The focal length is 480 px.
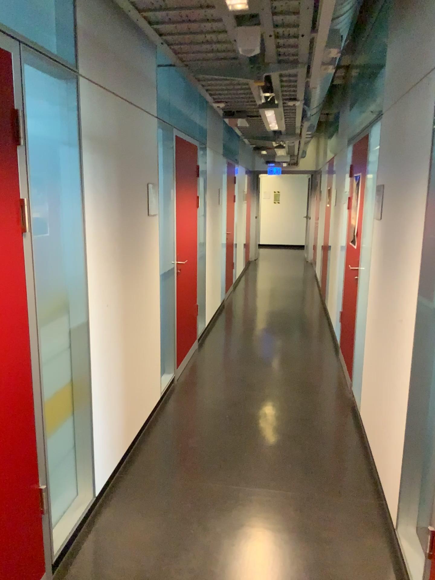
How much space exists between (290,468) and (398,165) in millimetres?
1846

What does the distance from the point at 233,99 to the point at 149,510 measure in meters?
2.71

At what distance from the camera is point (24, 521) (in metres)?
1.82

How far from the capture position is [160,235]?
12.5 ft

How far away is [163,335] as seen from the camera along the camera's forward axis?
4.01 meters

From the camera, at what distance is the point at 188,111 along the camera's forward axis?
3.84 m

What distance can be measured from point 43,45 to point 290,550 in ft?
8.40

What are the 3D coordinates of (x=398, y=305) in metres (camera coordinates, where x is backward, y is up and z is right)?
(-2.31, -0.11, 0.87)

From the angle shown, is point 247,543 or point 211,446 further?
point 211,446

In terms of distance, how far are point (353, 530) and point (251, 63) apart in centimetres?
243

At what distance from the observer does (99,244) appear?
2436 millimetres

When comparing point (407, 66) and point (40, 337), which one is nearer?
point (40, 337)

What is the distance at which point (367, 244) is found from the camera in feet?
11.4

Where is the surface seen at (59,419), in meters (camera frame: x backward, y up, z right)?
(-2.22, -0.63, -0.73)

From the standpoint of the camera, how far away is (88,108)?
7.31ft

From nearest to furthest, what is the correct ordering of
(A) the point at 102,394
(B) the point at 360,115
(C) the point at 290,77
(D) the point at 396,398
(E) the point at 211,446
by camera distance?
(D) the point at 396,398, (A) the point at 102,394, (C) the point at 290,77, (E) the point at 211,446, (B) the point at 360,115

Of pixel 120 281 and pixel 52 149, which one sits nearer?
pixel 52 149

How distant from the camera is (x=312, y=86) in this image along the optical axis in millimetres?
2889

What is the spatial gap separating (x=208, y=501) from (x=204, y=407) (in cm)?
116

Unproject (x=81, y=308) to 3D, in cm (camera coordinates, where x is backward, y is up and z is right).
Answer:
(-226, -12, -64)

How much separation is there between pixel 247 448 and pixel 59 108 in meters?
2.30

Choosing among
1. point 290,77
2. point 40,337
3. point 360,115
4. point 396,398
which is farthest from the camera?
point 360,115

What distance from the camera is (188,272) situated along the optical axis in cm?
480
